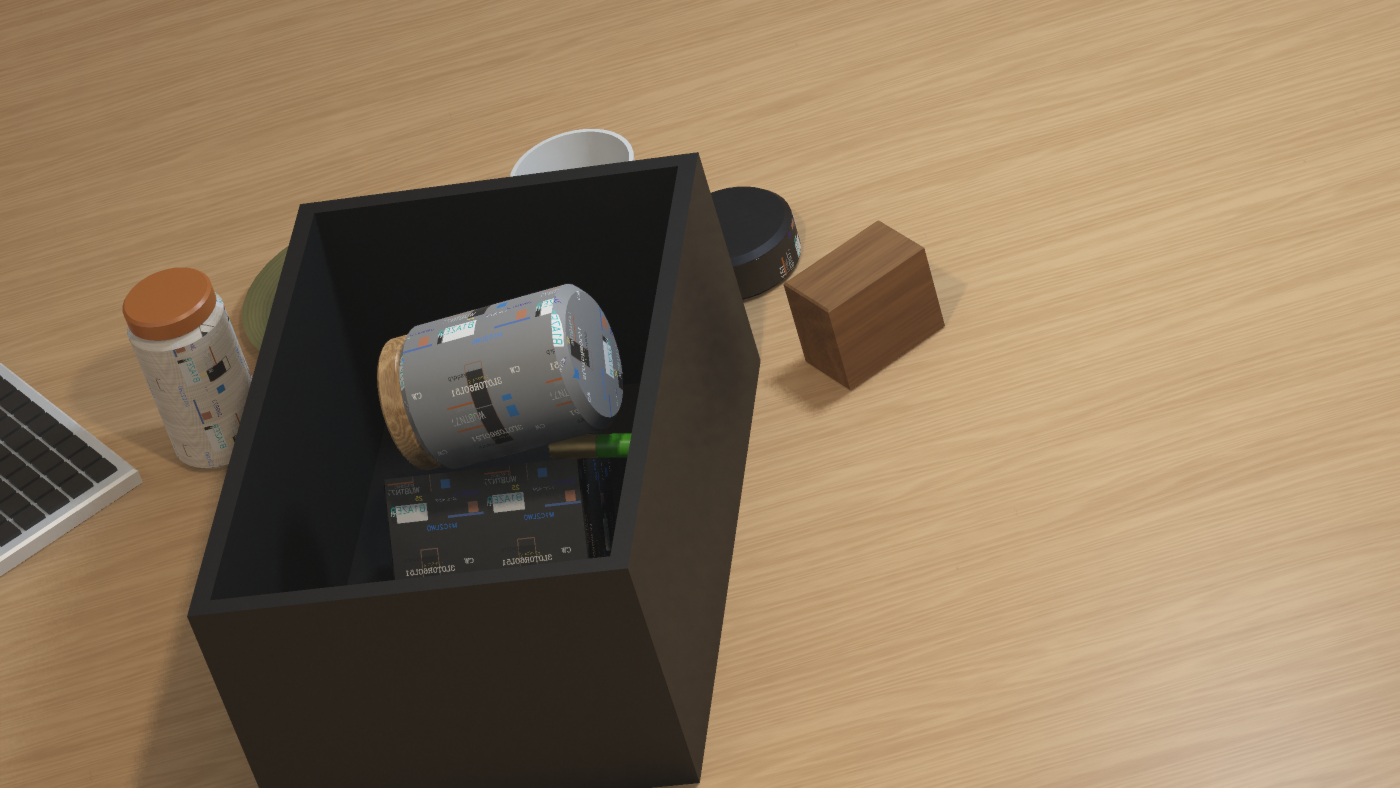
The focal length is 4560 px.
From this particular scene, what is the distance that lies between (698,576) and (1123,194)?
456 millimetres

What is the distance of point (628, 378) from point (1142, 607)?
0.427 metres

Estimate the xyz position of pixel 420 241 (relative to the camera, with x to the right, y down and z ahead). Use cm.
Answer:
(-17.6, -9.6, 287.0)

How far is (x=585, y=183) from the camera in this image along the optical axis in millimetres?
2827

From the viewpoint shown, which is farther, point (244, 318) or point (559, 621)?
point (244, 318)

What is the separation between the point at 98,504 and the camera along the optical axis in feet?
9.709

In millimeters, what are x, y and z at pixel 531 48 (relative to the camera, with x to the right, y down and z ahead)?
(-120, -247, 3258)

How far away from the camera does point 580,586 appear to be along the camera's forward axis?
2542 millimetres

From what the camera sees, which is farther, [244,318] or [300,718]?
[244,318]

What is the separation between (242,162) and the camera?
127.35 inches

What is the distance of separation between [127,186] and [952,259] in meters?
0.644

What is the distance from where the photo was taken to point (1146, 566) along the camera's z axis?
8.807 ft

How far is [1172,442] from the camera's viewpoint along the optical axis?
276.4 centimetres

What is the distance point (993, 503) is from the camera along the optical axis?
276.0cm

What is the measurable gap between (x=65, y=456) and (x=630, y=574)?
0.597 m

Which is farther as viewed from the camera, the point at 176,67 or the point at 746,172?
the point at 176,67

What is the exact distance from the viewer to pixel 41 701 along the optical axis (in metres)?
2.831
